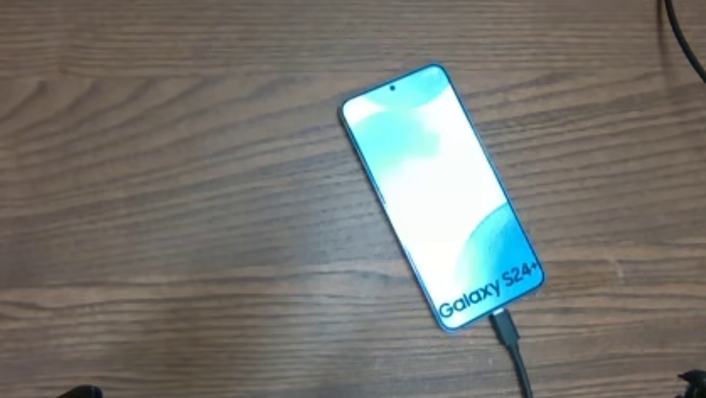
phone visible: Yes.
